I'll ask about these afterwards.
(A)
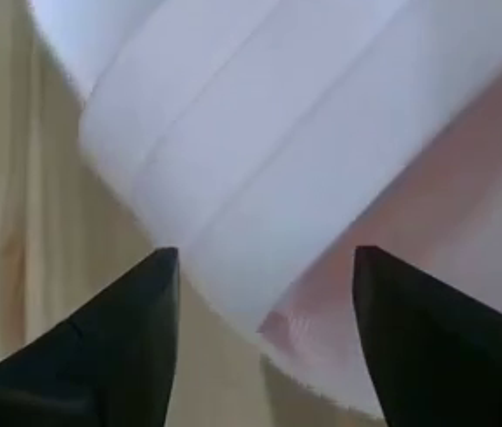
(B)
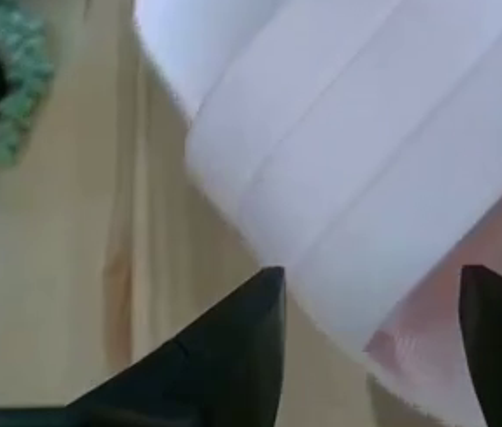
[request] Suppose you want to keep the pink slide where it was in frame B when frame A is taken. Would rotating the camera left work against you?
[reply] no
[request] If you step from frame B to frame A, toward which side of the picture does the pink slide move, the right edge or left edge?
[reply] left edge
